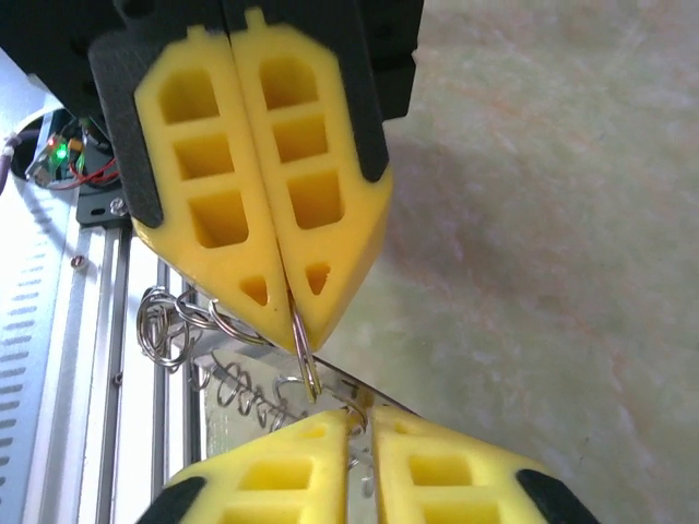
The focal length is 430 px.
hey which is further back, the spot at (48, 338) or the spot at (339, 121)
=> spot at (48, 338)
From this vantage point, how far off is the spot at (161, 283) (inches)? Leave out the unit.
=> 12.1
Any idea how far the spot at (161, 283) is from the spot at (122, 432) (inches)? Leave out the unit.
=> 4.0
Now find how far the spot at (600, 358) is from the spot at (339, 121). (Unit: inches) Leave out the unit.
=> 10.7
